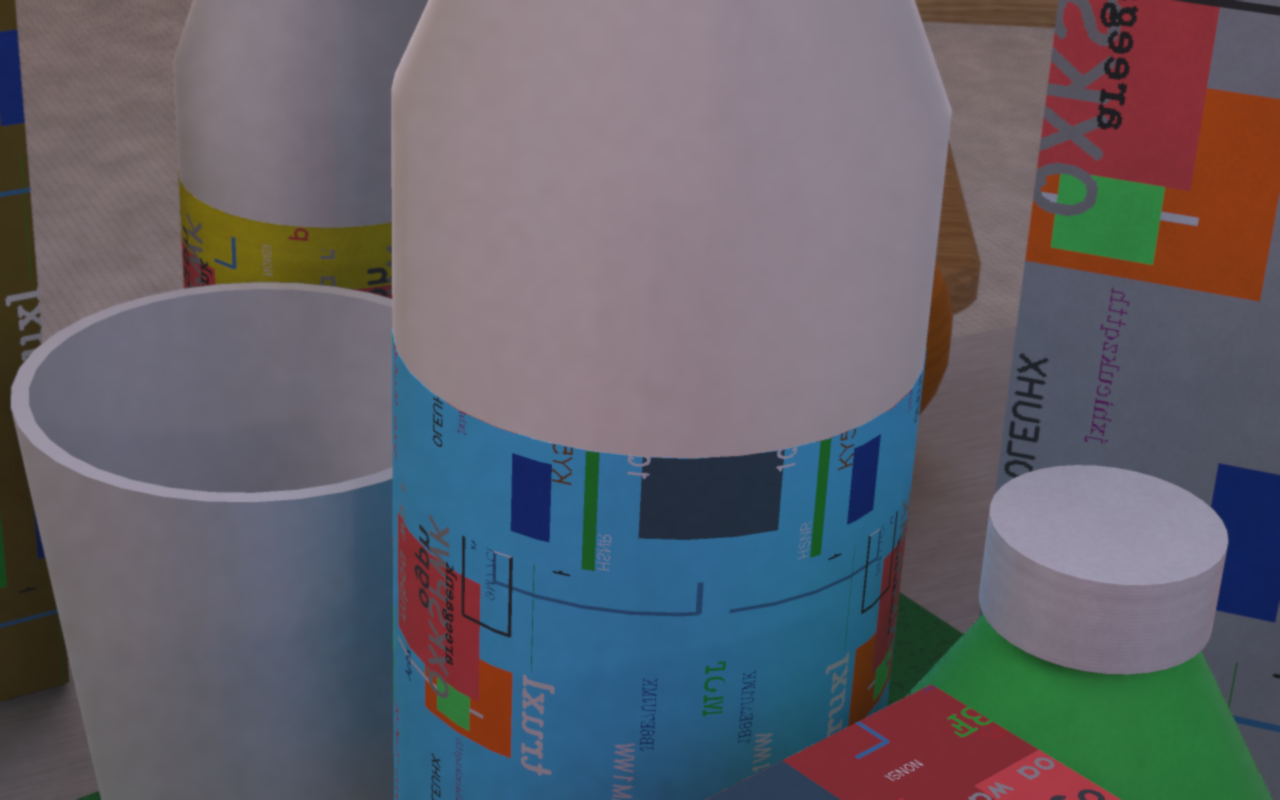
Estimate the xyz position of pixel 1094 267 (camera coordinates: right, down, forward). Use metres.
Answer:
(0.076, -0.022, 0.399)

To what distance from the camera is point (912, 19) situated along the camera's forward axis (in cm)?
31.2

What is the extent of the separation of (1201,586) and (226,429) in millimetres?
224

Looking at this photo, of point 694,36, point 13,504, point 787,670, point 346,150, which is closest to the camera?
point 694,36

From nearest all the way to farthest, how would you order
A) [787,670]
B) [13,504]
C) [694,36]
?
1. [694,36]
2. [787,670]
3. [13,504]

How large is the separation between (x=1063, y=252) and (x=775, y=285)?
0.113m

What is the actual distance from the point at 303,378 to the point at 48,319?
195.1cm

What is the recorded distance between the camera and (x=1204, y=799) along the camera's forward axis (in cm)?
30.4

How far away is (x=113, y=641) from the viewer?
0.407 metres

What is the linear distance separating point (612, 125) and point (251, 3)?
17.3 cm

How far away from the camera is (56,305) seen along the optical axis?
2369 mm

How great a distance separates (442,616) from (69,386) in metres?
0.128

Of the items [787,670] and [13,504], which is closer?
[787,670]

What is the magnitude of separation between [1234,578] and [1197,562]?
4.86 inches

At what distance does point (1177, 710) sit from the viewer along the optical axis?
0.993 ft

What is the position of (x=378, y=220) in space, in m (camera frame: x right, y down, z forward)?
(-0.050, -0.034, 0.458)

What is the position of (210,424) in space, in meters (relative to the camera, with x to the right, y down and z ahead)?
(-0.083, 0.005, 0.461)

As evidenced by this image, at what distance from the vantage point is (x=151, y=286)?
241.8 cm

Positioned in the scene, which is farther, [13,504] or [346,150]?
[13,504]

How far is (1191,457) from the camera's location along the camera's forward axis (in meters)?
0.407

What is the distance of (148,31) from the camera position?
10.174 ft

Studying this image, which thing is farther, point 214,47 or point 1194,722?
point 214,47

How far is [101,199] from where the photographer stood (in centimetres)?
260.8
